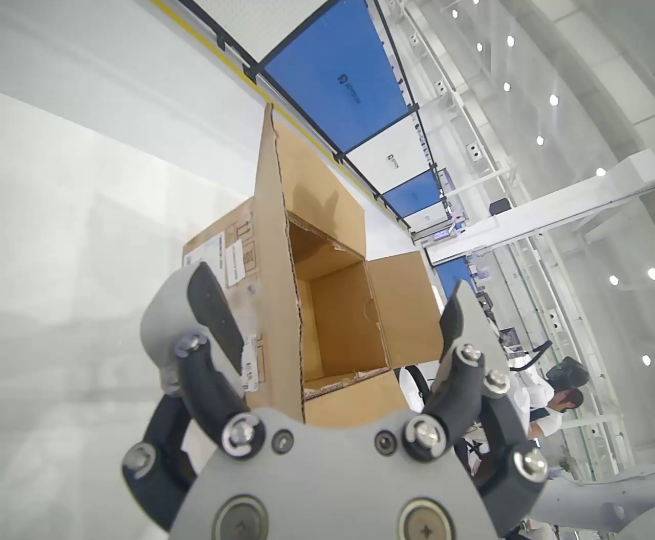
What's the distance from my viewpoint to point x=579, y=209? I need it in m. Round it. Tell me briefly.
The distance from the camera to point x=579, y=209 is 4.4 m.
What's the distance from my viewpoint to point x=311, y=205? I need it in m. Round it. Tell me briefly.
The distance from the camera to point x=311, y=205 is 0.4 m.
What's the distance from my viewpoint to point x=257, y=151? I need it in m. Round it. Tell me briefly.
The distance from the camera to point x=257, y=151 is 1.7 m.
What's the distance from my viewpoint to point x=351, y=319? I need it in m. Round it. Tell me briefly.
The distance from the camera to point x=351, y=319 is 0.5 m.
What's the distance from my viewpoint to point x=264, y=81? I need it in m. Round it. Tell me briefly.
The distance from the camera to point x=264, y=81 is 2.1 m.
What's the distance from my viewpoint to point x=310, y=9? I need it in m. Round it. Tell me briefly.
The distance from the camera to point x=310, y=9 is 1.6 m.
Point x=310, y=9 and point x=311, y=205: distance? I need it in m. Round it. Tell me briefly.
distance from point x=310, y=9 to point x=311, y=205 is roughly 2.2 m
